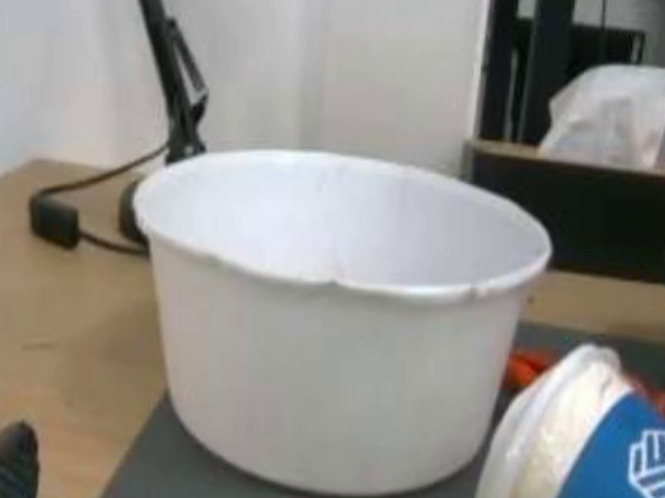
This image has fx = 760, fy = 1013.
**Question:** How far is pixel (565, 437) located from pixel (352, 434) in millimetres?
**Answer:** Close to 113mm.

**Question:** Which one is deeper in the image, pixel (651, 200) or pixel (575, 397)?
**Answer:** Looks like pixel (651, 200).

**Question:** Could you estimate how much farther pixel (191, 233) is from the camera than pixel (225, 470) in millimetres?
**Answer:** Estimated 93mm.

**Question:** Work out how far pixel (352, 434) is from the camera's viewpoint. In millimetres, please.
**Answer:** 355mm.

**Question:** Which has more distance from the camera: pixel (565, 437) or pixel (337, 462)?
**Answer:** My answer is pixel (337, 462).

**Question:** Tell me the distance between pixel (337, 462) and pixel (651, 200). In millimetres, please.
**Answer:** roughly 468mm

